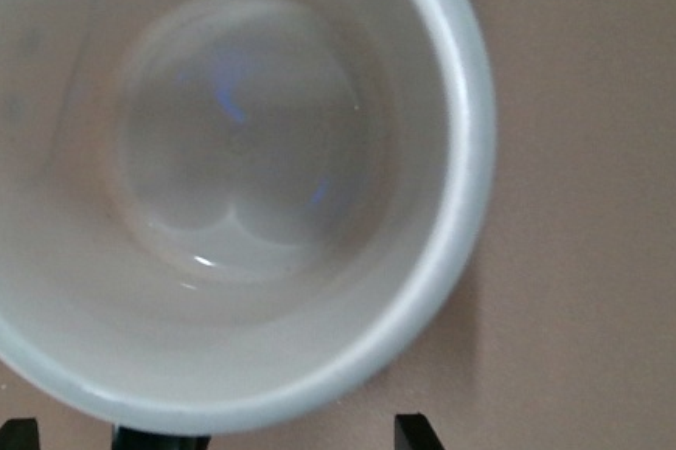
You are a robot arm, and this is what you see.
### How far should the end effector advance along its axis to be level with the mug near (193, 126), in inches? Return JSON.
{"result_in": 1.0}

